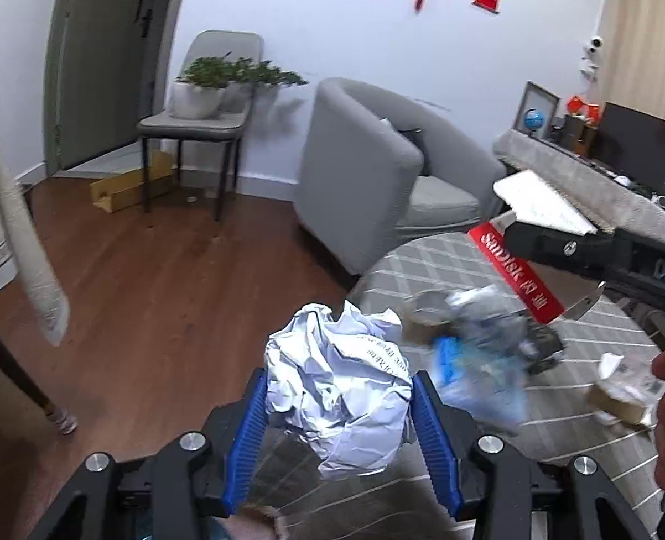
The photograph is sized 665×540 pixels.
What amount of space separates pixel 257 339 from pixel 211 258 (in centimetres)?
41.7

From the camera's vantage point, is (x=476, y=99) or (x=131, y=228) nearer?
(x=131, y=228)

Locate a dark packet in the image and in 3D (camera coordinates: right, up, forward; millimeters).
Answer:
(536,340), at (171, -57, 244)

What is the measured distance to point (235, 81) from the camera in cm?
116.2

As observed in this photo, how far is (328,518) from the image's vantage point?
211 millimetres

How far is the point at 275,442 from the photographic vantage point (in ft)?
1.036

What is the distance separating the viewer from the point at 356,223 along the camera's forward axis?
1.043 meters

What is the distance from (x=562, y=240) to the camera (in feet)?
0.401

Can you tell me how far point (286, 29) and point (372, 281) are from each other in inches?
58.88

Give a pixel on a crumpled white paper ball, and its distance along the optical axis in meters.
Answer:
(340, 395), 0.105 meters

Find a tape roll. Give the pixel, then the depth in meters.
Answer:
(426, 312), 0.245 meters

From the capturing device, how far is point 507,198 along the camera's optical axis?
0.551ft

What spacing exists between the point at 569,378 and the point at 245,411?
288 mm

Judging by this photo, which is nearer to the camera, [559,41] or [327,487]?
[327,487]

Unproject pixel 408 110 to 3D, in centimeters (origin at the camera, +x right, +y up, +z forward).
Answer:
(33.3, 71.5, 137.5)

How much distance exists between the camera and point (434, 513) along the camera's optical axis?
0.452ft

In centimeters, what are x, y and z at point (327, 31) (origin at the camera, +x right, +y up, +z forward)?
(-2.8, 109.4, 127.8)

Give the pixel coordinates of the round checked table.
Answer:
(617,454)

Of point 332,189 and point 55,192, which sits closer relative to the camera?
point 332,189

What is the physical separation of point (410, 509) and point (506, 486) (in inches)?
5.57

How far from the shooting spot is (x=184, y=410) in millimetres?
664

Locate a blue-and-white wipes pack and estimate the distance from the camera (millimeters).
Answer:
(481, 384), 191 millimeters
